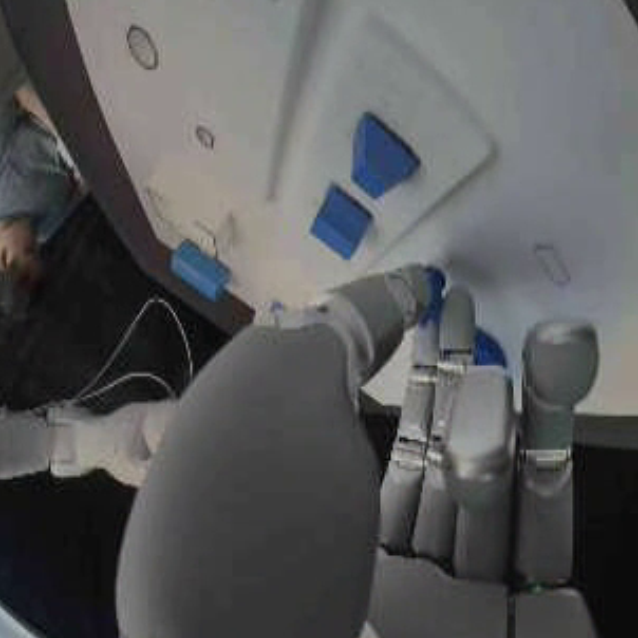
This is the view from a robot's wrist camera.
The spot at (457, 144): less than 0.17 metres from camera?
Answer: Yes
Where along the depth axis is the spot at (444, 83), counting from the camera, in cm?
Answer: 7.4 centimetres
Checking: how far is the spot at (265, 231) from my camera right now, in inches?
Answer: 8.1 inches
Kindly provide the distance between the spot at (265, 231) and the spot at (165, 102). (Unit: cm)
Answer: 9.6 centimetres
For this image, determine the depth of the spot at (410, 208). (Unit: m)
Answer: 0.109 metres
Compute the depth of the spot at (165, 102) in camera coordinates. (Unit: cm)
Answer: 13.5 centimetres
